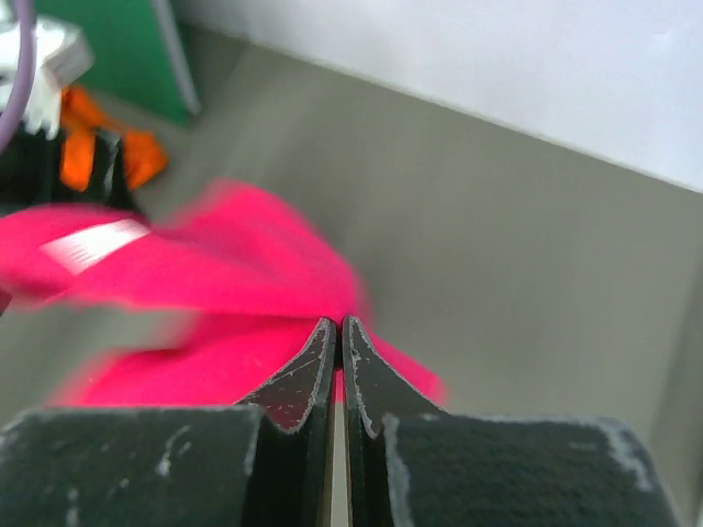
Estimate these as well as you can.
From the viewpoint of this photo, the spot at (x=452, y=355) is 45.8 centimeters away.
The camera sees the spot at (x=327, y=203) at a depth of 51.5 centimeters.
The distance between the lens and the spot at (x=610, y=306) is 45.7 centimeters.
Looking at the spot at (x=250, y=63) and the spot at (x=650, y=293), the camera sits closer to the spot at (x=650, y=293).
